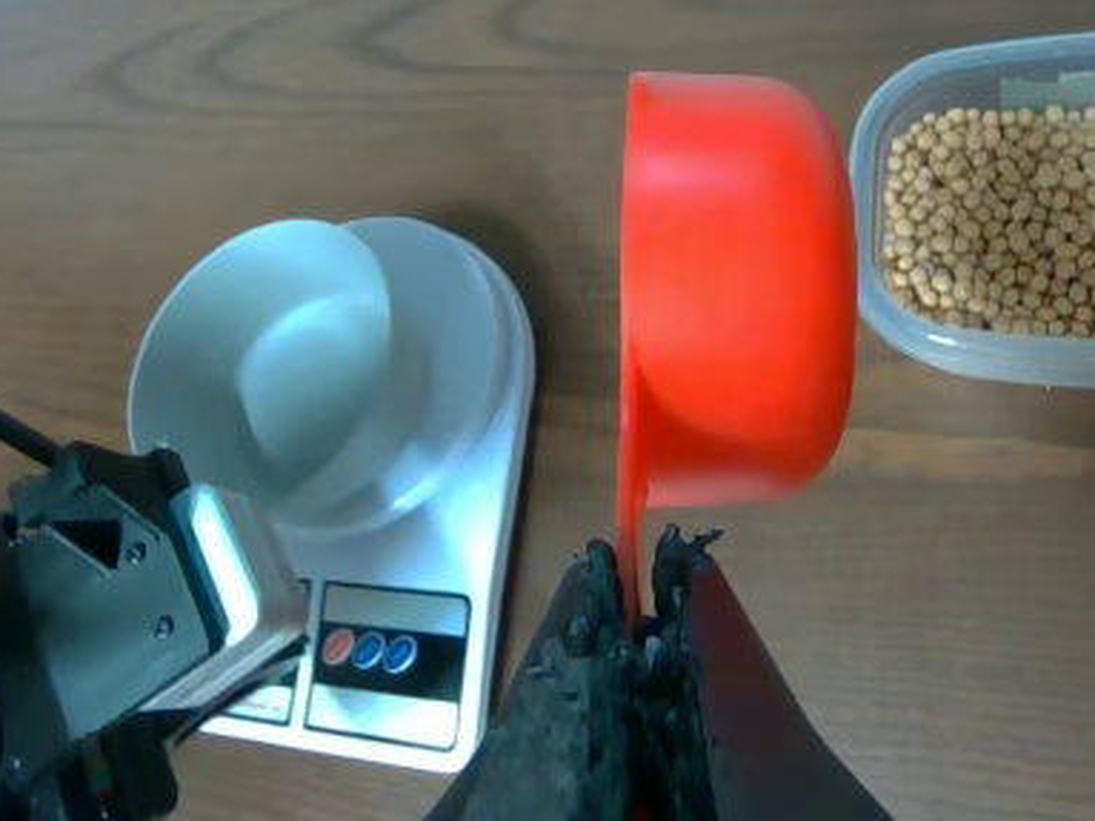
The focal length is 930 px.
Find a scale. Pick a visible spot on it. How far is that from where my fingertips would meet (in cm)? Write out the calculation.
Where the fingertips would meet: at (612, 642), depth ≈ 9.5 cm
Scale: at (398, 550), depth ≈ 36.5 cm
Ahead = object depth − fingertip depth = 36.5 − 9.5 = 27.0 cm
Right of the fingertips ≈ -8.5 cm
Down from the fingertips ≈ 6.3 cm
Straight-line distance = √(ahead² + right² + down²) = √(27.0² + (-8.5)² + 6.3²) = 29.0 cm
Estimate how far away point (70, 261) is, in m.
0.534
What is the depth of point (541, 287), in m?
0.422
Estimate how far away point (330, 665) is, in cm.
36.1
